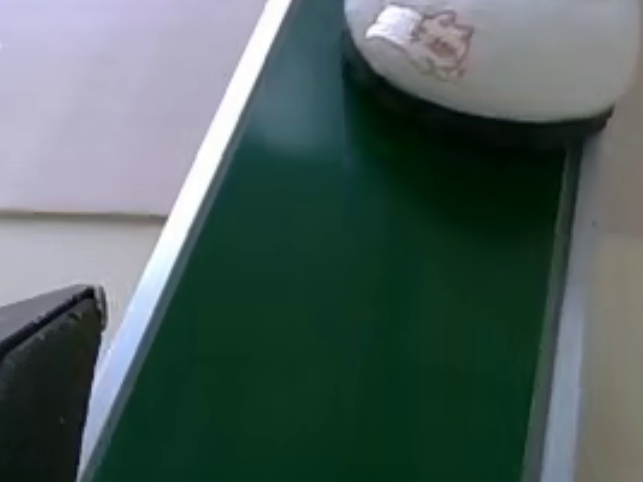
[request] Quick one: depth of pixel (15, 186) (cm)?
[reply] 32.0 cm
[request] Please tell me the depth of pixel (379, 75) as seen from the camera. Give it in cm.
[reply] 23.0 cm
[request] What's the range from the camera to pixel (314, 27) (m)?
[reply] 0.255 m
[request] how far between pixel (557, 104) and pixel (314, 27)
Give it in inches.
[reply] 2.8 in
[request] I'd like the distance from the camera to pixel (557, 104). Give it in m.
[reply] 0.217 m
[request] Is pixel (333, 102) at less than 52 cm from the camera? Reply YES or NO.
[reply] YES
